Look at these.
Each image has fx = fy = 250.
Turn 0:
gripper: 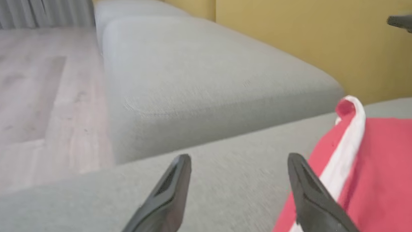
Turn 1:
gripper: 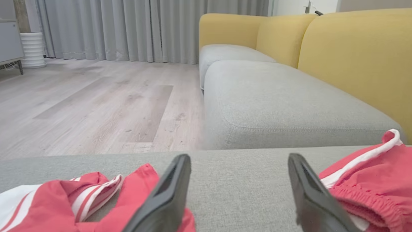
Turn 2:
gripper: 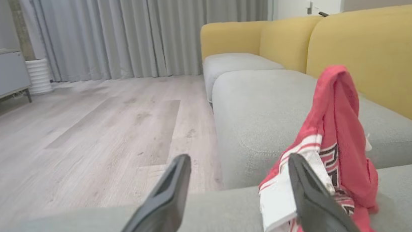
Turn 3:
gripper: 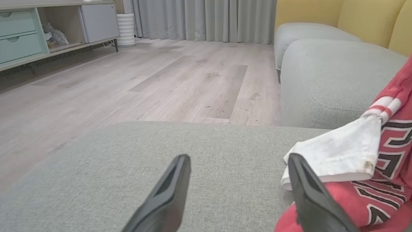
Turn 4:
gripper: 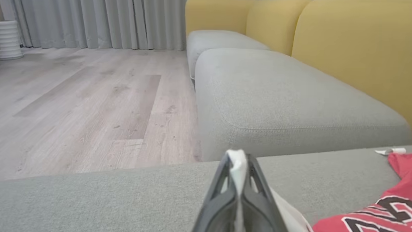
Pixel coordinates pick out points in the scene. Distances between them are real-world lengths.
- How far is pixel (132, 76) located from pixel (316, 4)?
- approx. 1514 mm
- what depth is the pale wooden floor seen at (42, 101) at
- approx. 1610 mm
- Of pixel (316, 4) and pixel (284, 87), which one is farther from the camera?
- pixel (316, 4)
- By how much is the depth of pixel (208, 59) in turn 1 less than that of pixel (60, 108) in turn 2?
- 416 mm
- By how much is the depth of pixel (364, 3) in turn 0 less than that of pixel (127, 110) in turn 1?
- 1092 mm
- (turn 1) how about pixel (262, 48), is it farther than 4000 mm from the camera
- no
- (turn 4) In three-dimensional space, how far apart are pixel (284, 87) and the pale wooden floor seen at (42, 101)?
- approx. 1496 mm
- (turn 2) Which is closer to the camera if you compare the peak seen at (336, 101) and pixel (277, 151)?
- the peak seen at (336, 101)
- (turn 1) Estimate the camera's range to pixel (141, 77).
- approx. 2619 mm
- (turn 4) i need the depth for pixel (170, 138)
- approx. 1198 mm
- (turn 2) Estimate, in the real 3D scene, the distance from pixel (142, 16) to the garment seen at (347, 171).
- approx. 3476 mm
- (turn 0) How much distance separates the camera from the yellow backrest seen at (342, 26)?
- approx. 648 mm
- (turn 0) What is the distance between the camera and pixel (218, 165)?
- approx. 254 mm
